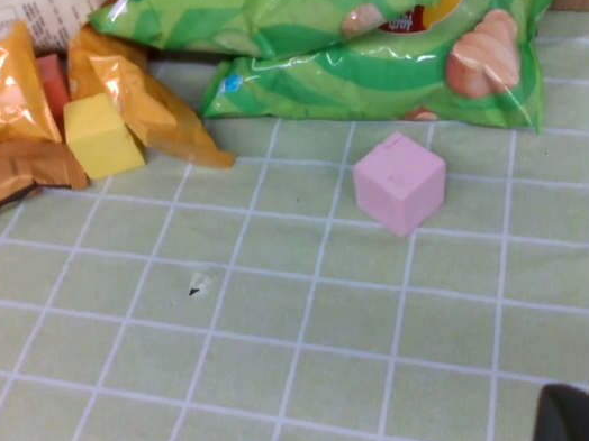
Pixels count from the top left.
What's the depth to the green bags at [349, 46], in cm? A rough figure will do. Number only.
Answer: 38
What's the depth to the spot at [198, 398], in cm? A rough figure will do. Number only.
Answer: 33
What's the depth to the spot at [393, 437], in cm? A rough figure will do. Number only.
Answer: 31
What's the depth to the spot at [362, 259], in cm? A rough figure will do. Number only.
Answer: 37
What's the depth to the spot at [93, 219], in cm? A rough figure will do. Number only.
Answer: 41
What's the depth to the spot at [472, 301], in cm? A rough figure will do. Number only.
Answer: 34
